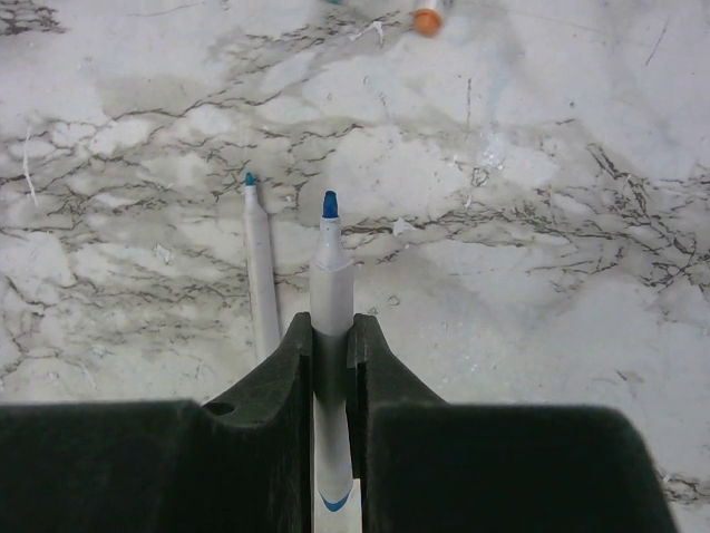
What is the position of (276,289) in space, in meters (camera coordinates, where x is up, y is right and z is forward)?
(-0.012, -0.040, 0.224)

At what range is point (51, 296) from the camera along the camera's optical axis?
0.238 m

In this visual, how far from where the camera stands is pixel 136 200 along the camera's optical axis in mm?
223

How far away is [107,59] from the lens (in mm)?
212

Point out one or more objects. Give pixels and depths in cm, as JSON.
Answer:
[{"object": "uncapped pen", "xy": [330, 283], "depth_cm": 13.4}]

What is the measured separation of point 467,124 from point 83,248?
8.09 inches

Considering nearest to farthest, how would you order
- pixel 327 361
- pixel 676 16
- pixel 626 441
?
pixel 626 441
pixel 327 361
pixel 676 16

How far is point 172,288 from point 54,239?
0.226 feet

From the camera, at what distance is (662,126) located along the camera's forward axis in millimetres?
194

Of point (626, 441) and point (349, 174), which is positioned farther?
point (349, 174)

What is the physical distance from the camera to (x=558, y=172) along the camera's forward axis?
20.2cm

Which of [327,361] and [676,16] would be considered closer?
[327,361]

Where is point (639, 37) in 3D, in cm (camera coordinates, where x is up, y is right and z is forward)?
(10.0, 12.4, 18.9)

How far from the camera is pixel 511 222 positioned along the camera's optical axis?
208 millimetres

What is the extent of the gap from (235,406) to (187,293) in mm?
170

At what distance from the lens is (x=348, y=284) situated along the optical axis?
0.449ft

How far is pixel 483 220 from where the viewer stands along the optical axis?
20.9 cm

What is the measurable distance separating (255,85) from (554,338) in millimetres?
190
